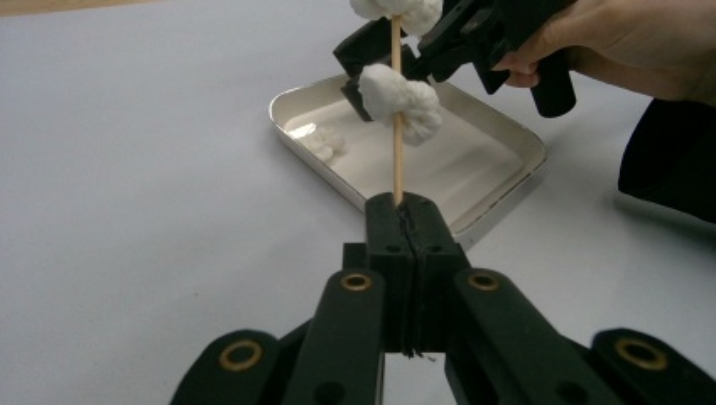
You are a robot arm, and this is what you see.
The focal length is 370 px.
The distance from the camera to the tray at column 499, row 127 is 27.3 cm.
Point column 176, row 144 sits 22.0 cm from the camera.
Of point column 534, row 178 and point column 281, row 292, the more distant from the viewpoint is point column 534, row 178.
